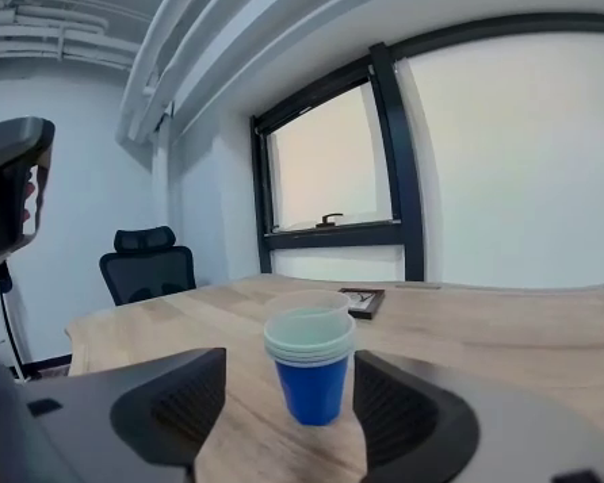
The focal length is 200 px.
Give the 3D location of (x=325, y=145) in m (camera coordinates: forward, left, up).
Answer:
(1.081, -0.136, 0.534)

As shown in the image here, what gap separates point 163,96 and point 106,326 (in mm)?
1484

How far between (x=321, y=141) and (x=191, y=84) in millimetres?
1055

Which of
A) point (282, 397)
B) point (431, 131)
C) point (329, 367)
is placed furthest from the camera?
point (431, 131)

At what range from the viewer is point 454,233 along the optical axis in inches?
29.32

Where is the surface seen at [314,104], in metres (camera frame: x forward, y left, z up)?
(1.036, -0.082, 0.770)

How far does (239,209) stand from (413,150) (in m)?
0.984

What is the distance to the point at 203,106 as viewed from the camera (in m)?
1.296

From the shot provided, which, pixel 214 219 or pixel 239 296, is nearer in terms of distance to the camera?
pixel 239 296

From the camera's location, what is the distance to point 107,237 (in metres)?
1.347

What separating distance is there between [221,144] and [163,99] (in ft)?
2.004

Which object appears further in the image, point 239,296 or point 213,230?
point 213,230

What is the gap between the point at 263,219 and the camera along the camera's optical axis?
1.332 meters

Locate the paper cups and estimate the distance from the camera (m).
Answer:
(313, 368), 0.126 m

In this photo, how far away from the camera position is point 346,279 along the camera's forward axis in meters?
1.053

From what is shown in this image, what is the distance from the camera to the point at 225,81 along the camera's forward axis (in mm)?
1102

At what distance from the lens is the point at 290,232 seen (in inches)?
48.30

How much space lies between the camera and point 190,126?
4.779 feet
